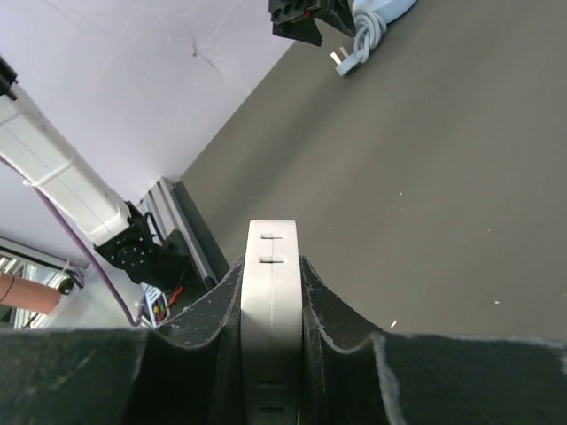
Input: Along the viewing direction, how far away is the surface at (477, 275)? Report lengths in meters. No need to be exact. Number only.
Output: 0.30
Input: depth of the surface at (524, 208)
Report lengths in meters. No need to be exact. Number only.
Output: 0.30
Input: From where this photo was taken, how far away is the surface at (262, 96)? Report lengths in meters. No need to be exact. Number only.
Output: 0.68
